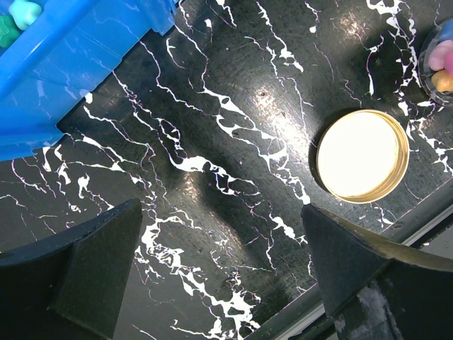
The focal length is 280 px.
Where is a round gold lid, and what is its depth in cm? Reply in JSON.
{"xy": [362, 159], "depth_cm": 26.0}
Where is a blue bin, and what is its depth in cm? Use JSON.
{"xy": [79, 39], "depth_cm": 16.2}
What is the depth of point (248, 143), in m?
0.253
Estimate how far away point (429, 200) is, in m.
0.273
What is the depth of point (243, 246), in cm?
27.1
